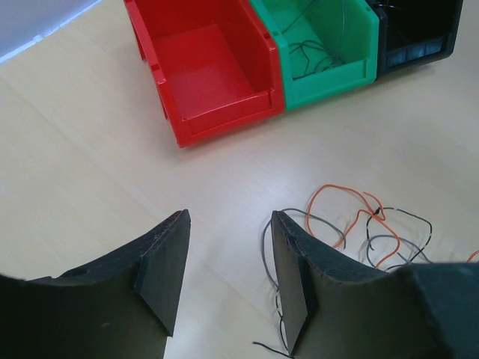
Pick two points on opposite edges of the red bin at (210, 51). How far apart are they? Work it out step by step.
Physical size ≈ 12.1 cm
Edge pixels: (153, 74), (269, 33)
Apparent size = √((269 - 153)² + (74 - 33)²) = 123 px
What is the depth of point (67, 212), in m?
0.285
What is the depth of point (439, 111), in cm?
36.9
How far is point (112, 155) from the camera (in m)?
0.310
